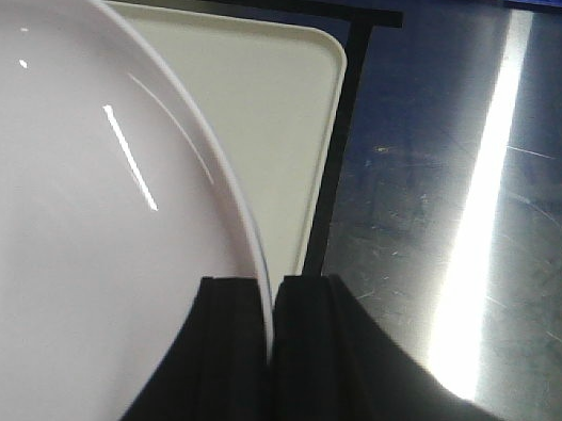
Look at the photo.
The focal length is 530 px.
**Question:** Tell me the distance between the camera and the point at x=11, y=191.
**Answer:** Looks like 172 mm.

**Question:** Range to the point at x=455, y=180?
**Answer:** It's about 338 mm away.

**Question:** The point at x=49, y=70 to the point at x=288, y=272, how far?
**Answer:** approx 196 mm

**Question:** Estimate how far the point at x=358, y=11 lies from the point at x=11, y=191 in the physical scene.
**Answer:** Around 322 mm, point to point.

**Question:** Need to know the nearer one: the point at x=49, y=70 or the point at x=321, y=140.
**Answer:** That's the point at x=49, y=70.

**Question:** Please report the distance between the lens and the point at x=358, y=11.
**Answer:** 413 mm, roughly.

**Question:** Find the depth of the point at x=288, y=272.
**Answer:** Looks like 323 mm.

